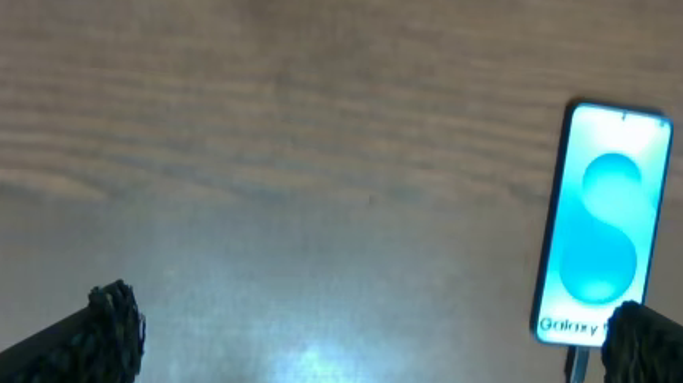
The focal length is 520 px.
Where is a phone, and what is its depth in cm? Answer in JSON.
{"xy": [617, 136], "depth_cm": 33.4}
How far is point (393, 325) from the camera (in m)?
0.32
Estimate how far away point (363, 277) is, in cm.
31.9
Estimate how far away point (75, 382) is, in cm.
8.2
